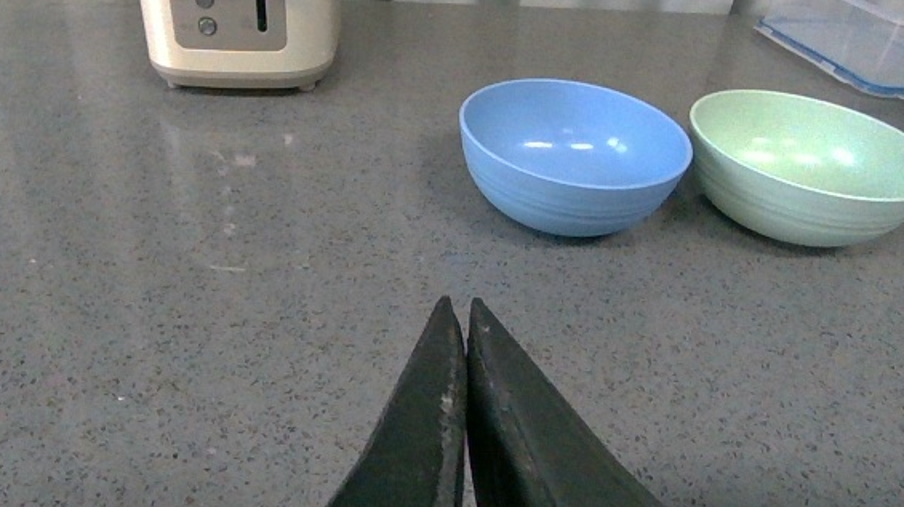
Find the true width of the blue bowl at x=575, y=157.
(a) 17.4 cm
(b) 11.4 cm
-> (b)
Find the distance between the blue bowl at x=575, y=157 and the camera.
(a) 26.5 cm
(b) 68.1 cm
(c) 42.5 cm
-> (c)
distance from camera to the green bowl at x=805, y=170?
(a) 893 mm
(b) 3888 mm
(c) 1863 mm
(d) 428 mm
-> (d)
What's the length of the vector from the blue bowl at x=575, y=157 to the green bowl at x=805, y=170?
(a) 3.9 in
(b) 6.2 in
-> (b)
